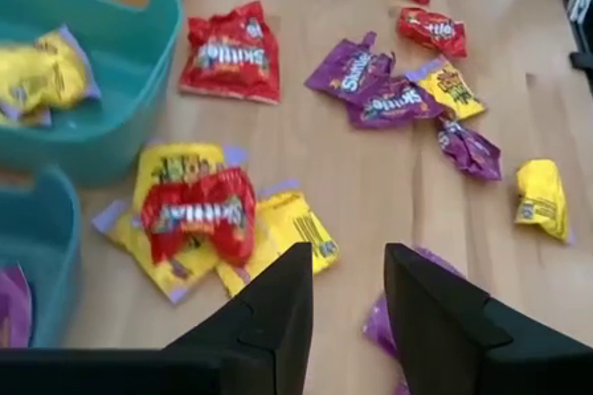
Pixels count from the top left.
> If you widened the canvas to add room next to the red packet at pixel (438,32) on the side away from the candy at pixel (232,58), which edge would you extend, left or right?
right
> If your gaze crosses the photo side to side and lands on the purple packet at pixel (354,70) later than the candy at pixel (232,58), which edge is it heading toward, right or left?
right
